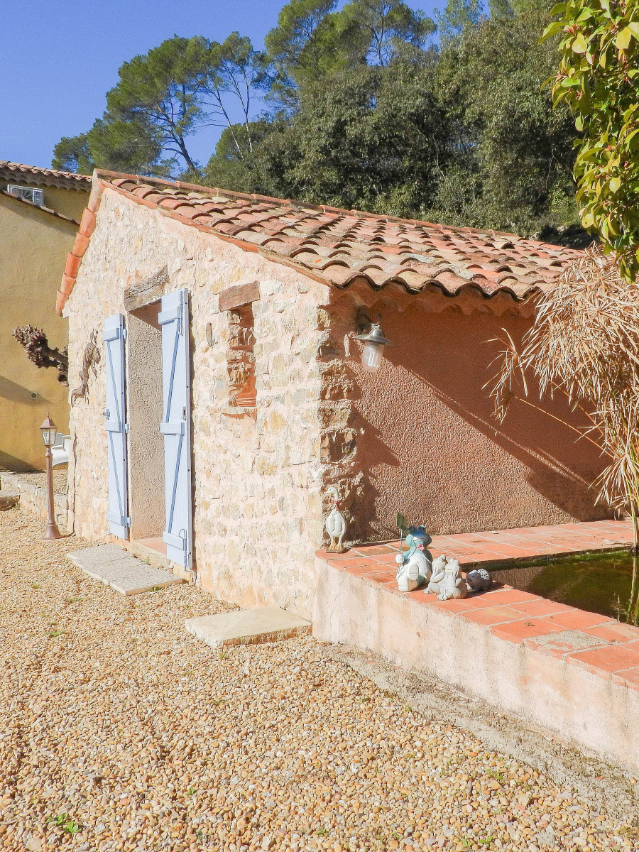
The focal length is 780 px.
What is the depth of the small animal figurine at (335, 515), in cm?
466.4
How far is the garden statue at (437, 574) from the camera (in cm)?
383.8
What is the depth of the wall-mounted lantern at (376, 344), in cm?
481.2
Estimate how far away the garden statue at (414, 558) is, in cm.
393.9
